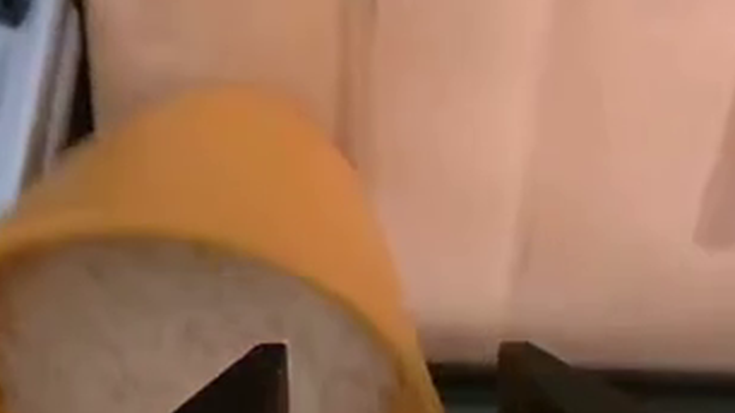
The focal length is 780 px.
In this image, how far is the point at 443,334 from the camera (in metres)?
0.208

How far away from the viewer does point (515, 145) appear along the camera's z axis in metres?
0.186

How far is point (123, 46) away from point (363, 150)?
2.37 inches

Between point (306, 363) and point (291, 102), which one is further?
point (291, 102)

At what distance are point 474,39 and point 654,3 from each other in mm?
39

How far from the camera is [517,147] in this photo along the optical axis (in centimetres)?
18.7

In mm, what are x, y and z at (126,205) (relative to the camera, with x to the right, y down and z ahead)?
(-27, 0, 85)

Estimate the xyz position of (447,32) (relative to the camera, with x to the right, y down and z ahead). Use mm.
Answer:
(18, -39, 175)

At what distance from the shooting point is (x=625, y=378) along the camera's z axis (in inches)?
8.27

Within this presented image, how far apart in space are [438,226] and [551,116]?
38mm

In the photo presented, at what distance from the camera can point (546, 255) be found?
0.199 m

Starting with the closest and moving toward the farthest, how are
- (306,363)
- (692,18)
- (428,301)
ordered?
(306,363), (692,18), (428,301)

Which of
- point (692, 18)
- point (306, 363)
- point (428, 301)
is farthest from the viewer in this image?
point (428, 301)

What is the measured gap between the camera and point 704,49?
17.8 centimetres

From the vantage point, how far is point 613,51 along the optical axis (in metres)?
0.178

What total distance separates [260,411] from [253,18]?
11.3cm

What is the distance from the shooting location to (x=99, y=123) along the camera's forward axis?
181 mm

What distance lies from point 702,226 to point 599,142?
36mm

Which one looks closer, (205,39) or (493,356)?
(205,39)

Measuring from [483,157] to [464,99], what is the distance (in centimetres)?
1.5

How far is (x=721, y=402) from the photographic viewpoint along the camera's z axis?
8.15 inches

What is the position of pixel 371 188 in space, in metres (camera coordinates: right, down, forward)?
(0.001, -0.004, 0.190)

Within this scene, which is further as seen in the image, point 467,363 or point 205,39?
point 467,363
